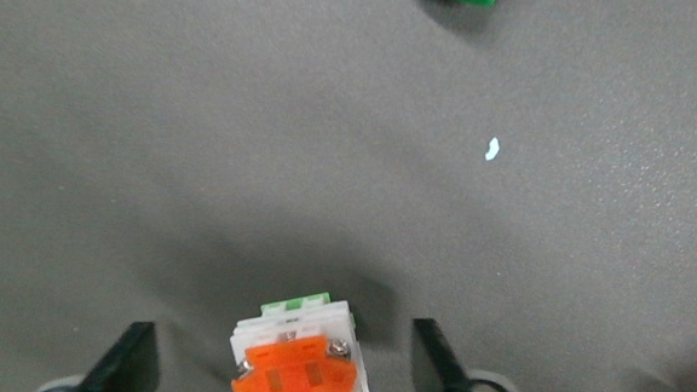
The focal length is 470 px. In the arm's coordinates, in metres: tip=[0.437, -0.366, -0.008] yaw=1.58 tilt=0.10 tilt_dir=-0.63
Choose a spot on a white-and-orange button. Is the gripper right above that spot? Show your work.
White-and-orange button: at (299, 388)
Going straight down, the gripper lands at: (286, 354)
Error right in the picture ≈ 0.007 m
Error up in the picture ≈ 0.007 m, ignoring height (the point only appears below the landing spot because of the viewpoint)
Picture right, in the arm's axes = (cos(yaw), sin(yaw)) = (cos(1.58), sin(1.58)) = (-0.009, 1.000)
Picture up, in the arm's axes = (-sin(yaw), cos(yaw)) = (-1.000, -0.009)
Move = error right × picture right + error up × picture up = 0.007 × (-0.009, 1.000) + 0.007 × (-1.000, -0.009) = (-0.007, 0.007) m
Target = tip + move = (0.437, -0.366) + (-0.007, 0.007) = (0.430, -0.359) m
Length of the move = √((-0.007)² + 0.007²) = 0.010 m
Lined up (within 0.02 m)? 0.010 < 0.02, so yes
